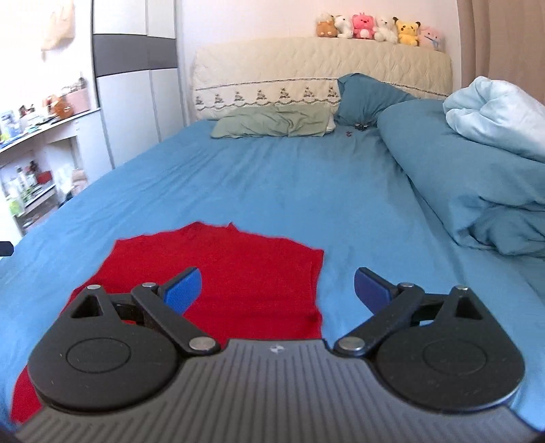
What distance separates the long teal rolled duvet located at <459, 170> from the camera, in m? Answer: Around 0.470 meters
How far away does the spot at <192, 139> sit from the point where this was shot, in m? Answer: Around 1.389 meters
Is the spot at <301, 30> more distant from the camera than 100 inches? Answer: No
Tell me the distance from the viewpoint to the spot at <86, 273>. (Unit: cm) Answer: Around 44.4 centimeters
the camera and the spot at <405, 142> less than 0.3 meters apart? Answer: No
